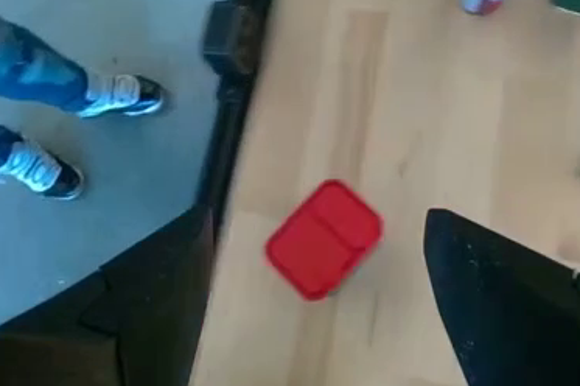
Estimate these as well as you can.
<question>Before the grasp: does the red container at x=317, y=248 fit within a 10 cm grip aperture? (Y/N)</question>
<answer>Y.</answer>
